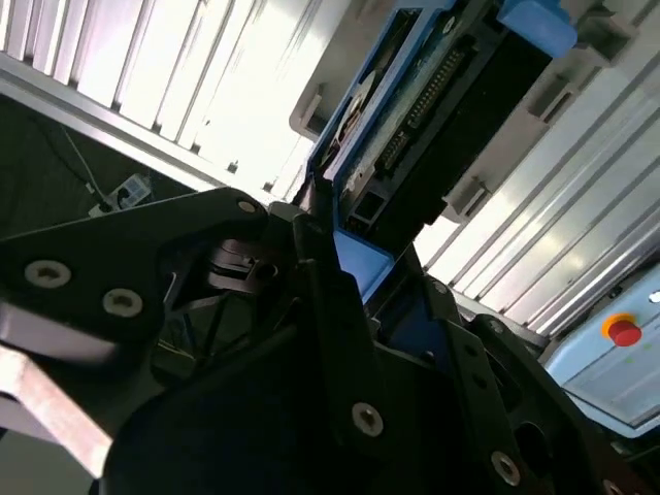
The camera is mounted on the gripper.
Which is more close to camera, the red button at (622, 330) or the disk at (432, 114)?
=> the disk
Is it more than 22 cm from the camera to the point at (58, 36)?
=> yes
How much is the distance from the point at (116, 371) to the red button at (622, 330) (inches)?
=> ~20.5 in
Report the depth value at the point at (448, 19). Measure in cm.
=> ~11.6 cm
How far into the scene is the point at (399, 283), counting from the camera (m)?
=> ~0.131 m
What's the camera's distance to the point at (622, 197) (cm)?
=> ~42.2 cm
